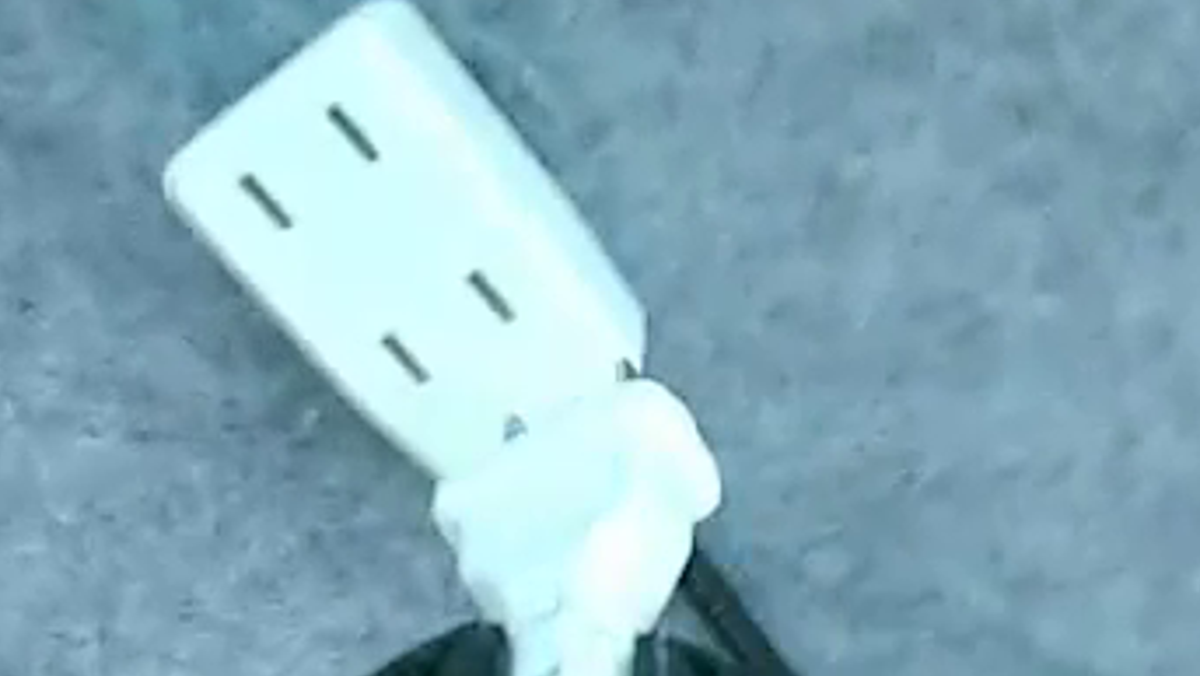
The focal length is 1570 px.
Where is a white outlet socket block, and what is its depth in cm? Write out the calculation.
Pixel: (365, 187)
Edge pixels: (303, 347), (529, 159)
Span in the image = sqrt((529 - 303)^2 + (347 - 159)^2) = 294 px
True span: about 3.1 cm
Distance from the camera = focal length * true span / span in the image = 1570 * 3.1 / 294 = 16.6 cm
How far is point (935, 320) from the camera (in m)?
0.179
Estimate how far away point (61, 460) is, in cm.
19.4
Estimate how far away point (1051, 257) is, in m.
0.176
